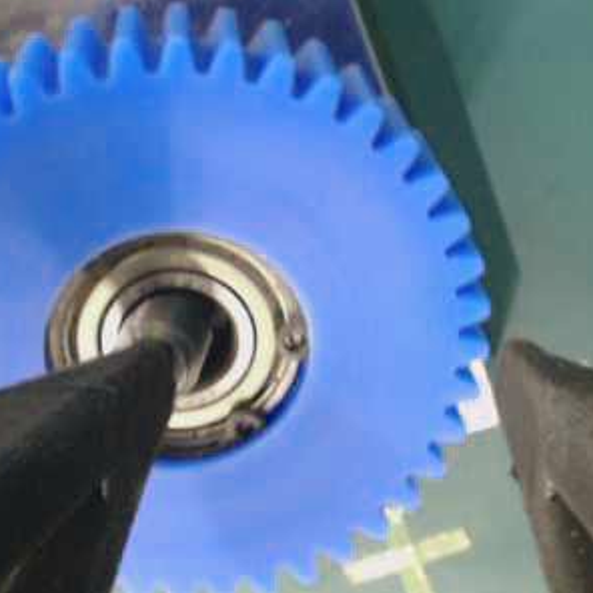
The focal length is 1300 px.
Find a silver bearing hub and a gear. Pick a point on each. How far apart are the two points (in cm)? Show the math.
Silver bearing hub: at (173, 287), depth ≈ 17.4 cm
Gear: at (93, 149), depth ≈ 16.3 cm
Difference in the image plane ≈ 1.9 cm
Depth difference = 17.4 - 16.3 = 1.1 cm
Total distance = sqrt(difference in the image plane^2 + depth difference^2) = sqrt(1.9^2 + 1.1^2) = 2.2 cm
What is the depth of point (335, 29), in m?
0.203
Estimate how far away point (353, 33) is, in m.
0.203
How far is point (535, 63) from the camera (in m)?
0.226
